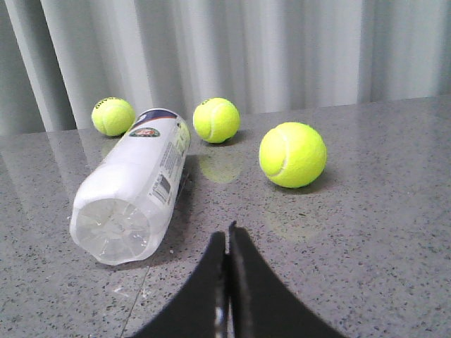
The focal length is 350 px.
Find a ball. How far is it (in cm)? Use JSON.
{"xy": [292, 154], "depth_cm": 32.5}
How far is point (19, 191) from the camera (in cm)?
42.7
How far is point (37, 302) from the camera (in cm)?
24.4
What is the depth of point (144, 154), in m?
0.299
